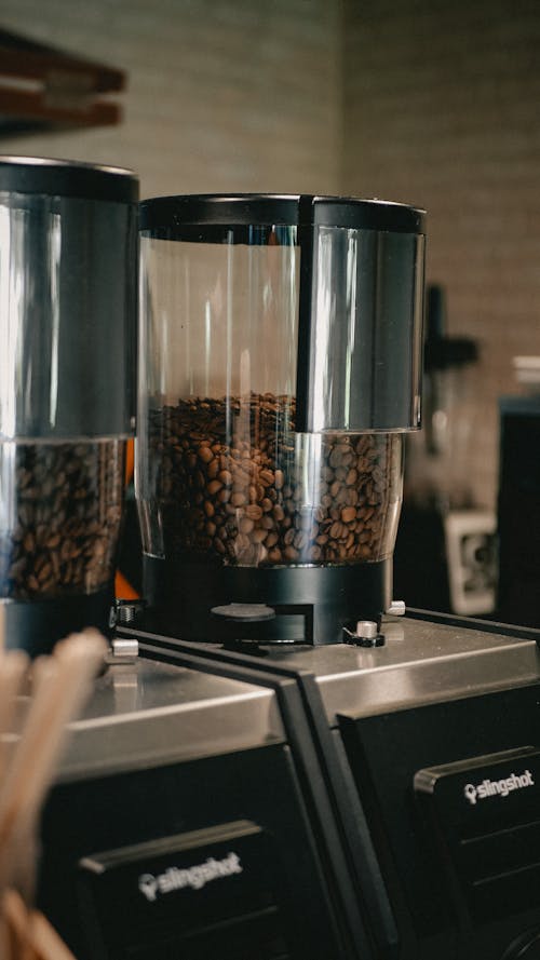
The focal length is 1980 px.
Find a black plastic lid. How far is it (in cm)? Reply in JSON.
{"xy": [279, 213], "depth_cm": 120.4}
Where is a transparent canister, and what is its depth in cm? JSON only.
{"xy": [275, 393], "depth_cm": 124.3}
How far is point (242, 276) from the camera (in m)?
1.259
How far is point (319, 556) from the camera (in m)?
1.226
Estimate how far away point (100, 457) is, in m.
1.122
